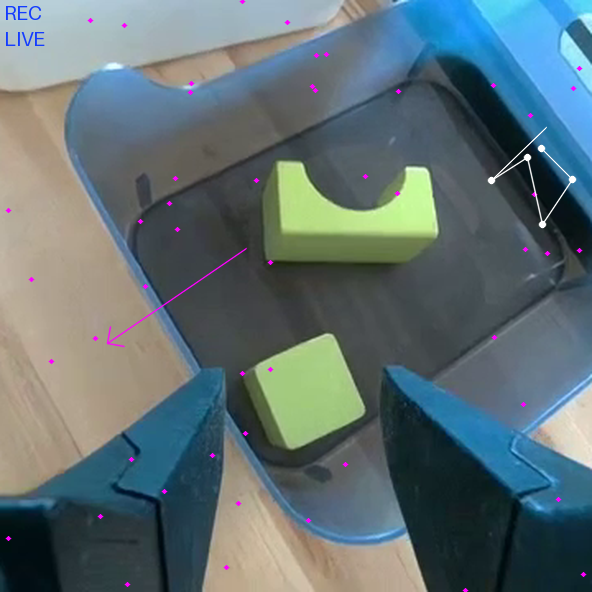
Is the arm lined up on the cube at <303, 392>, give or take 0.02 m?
no
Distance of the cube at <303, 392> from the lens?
0.178 m
